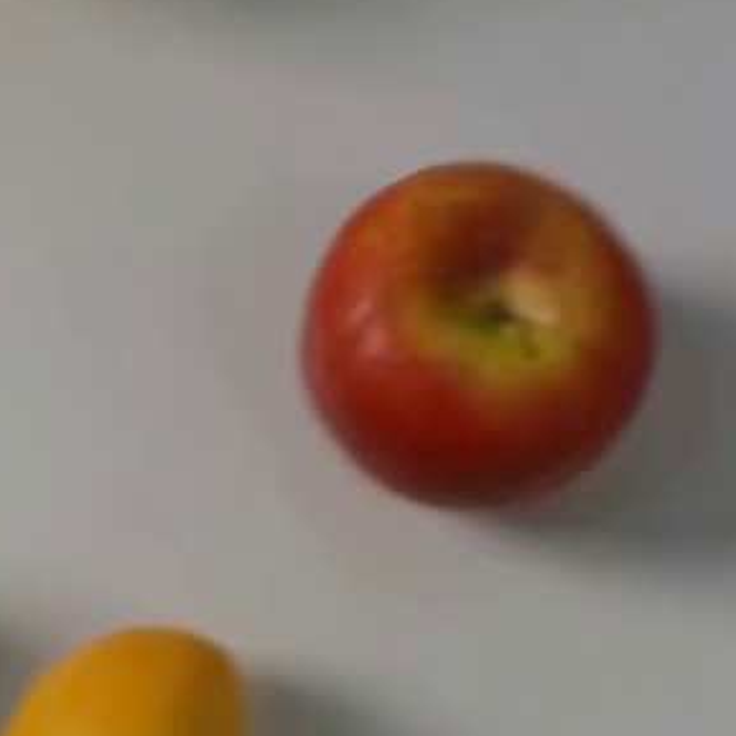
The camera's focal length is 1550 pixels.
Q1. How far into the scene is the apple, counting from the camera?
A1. roughly 36.1 centimeters

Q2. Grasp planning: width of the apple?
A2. roughly 8.2 centimeters

